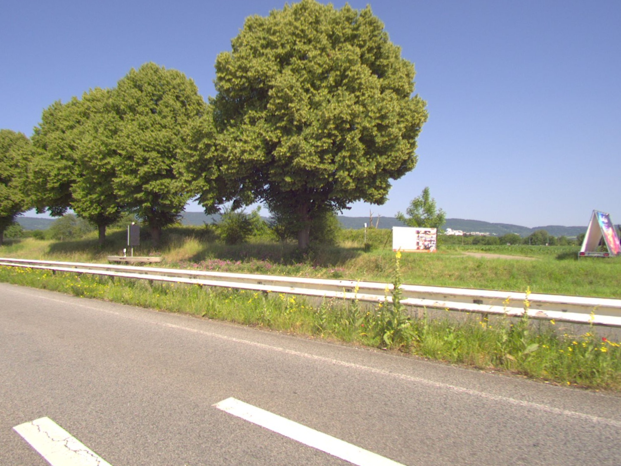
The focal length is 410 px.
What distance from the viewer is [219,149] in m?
25.2

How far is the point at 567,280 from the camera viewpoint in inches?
647

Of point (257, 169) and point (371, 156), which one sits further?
point (257, 169)

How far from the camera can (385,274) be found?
22.0 m

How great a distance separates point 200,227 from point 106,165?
23.4 m

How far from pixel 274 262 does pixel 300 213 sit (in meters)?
3.52

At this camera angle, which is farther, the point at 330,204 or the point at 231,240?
the point at 231,240

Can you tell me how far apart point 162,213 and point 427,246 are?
22072 mm

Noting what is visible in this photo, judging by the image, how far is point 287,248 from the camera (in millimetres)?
28226

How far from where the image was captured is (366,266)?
23394mm

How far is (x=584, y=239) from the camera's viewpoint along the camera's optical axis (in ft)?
73.6

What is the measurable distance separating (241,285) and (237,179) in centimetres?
1648

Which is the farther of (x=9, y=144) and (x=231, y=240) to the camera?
(x=9, y=144)

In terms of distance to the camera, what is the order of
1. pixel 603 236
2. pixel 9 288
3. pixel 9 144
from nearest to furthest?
pixel 9 288 < pixel 603 236 < pixel 9 144

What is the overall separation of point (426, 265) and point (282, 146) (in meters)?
9.32

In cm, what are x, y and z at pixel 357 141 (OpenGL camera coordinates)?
(211, 402, -1893)

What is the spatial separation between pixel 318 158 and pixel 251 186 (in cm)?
673

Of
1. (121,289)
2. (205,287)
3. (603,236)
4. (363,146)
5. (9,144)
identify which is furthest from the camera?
(9,144)

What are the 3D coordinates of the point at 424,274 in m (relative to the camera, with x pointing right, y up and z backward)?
(5.45, -1.93, -20.39)

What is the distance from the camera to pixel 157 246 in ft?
118

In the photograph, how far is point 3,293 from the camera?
1087 cm

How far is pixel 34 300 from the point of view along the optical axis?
9.43 m

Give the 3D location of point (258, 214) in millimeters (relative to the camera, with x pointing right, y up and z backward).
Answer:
(-6996, 2430, -55128)
